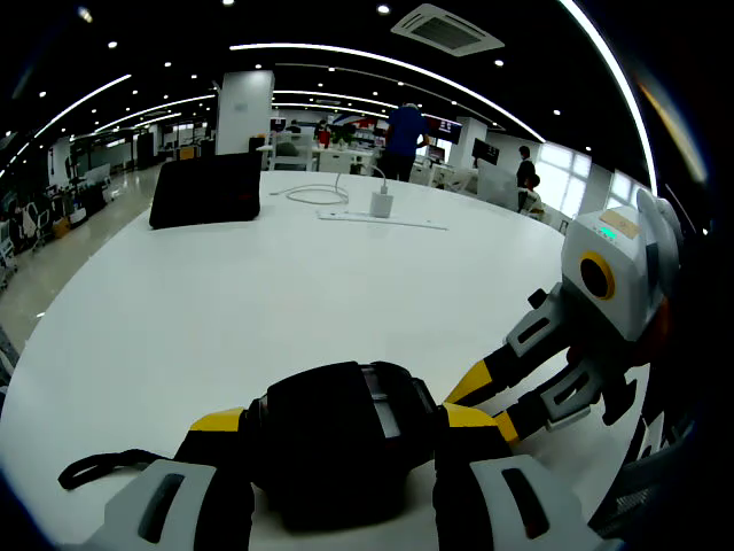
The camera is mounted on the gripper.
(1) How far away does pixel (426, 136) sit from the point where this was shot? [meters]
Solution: Approximately 2.594 meters.
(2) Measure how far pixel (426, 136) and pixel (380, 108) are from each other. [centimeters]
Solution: Approximately 381.0 centimeters.
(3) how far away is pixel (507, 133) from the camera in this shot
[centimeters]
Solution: Approximately 473.1 centimeters.
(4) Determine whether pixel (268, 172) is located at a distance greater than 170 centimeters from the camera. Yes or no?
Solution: No.
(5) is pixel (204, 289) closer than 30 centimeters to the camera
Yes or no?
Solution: Yes.
